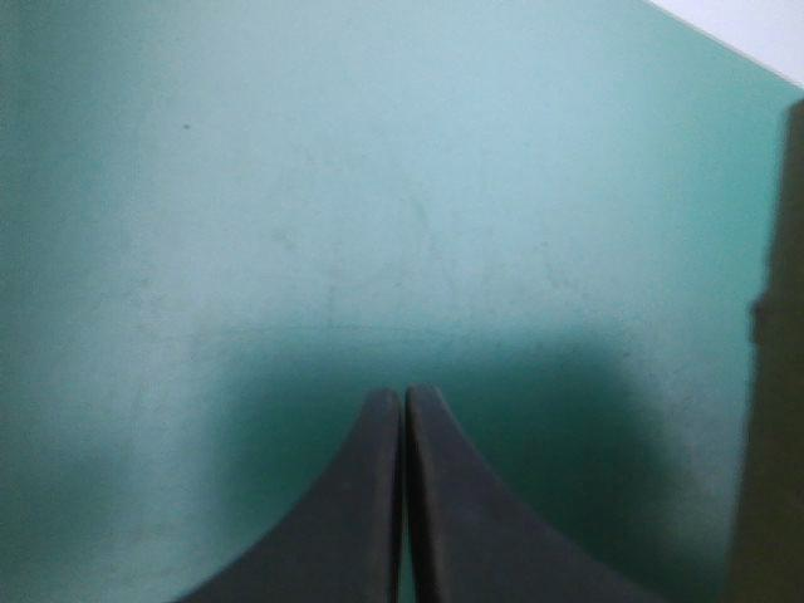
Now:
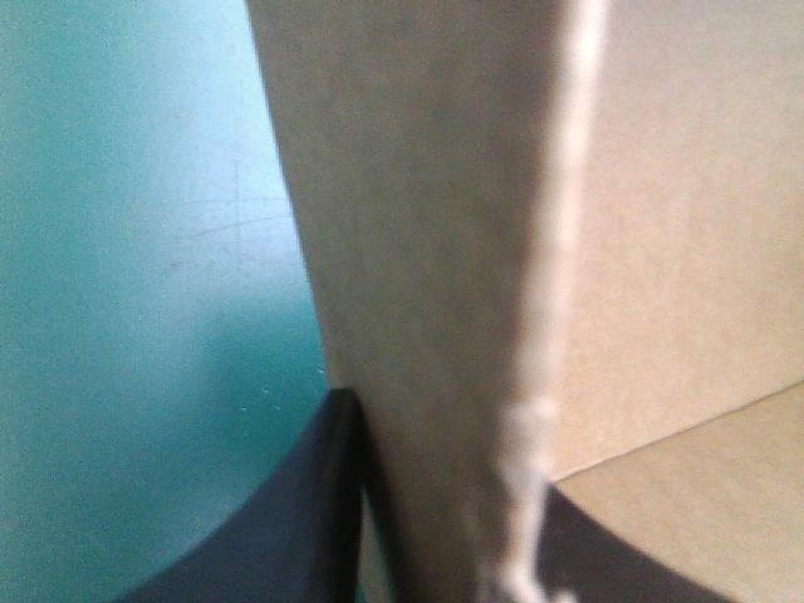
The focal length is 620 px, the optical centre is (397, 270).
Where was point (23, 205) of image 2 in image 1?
[139, 344]
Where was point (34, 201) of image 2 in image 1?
[151, 340]
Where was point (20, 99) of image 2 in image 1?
[146, 230]
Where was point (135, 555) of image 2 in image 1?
out of view
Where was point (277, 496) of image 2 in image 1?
on the gripper
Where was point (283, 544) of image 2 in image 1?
on the gripper
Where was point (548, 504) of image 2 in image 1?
on the gripper
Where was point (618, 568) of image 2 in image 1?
on the gripper
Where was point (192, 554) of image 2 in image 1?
on the gripper
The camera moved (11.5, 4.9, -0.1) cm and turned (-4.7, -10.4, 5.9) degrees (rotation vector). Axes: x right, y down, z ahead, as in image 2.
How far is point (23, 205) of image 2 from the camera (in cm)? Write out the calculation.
Same point in image 1: (139, 344)
Lens distortion: small
Without the rotation = (139, 344) rotated by (4.7, 10.4, -5.9) degrees = (270, 309)
Disparity in x = 270 - 23 = 247 px
Pixels from centre = 270 - 397 = -127 px
Depth = (focal length * move right - pixels from centre * move ahead) / disparity = (620 * 11.5 - (-127) * (-0.1)) / 247 = (7130 - 12.7) / 247 = 7117.3 / 247 = 28.8 cm
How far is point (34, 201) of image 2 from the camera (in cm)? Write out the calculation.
Same point in image 1: (151, 340)
Lens distortion: small
Without the rotation = (151, 340) rotated by (4.7, 10.4, -5.9) degrees = (280, 304)
Disparity in x = 280 - 34 = 246 px
Pixels from centre = 280 - 397 = -117 px
Depth = (focal length * move right - pixels from centre * move ahead) / disparity = (620 * 11.5 - (-117) * (-0.1)) / 246 = (7130 - 11.7) / 246 = 7118.3 / 246 = 28.9 cm
